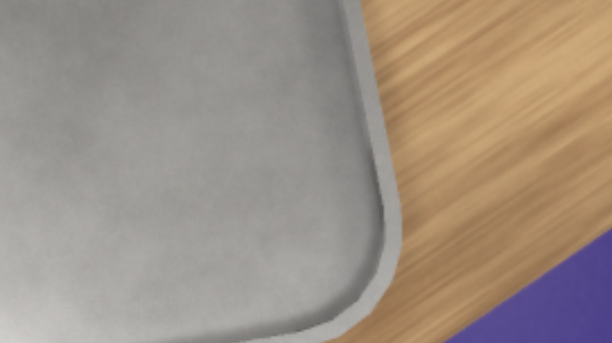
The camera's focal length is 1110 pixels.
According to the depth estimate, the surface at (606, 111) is 0.378 m from the camera.
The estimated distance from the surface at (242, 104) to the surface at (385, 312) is 0.083 m.
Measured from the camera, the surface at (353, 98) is 0.371 m away.
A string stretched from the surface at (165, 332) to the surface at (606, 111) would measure 0.163 m.
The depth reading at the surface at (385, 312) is 0.366 m.
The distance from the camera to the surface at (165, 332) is 0.358 m.
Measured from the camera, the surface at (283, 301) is 0.362 m away.
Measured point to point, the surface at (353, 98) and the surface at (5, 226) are 0.123 m apart.
